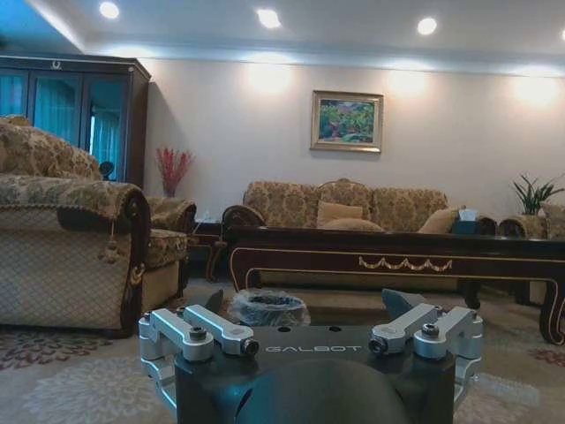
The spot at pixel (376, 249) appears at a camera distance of 1.7 meters.
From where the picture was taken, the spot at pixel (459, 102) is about 3.9 meters away.
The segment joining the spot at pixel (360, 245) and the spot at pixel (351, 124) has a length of 2.6 meters.
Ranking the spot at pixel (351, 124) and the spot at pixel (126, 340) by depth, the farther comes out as the spot at pixel (351, 124).
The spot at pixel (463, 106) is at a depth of 3.9 meters.
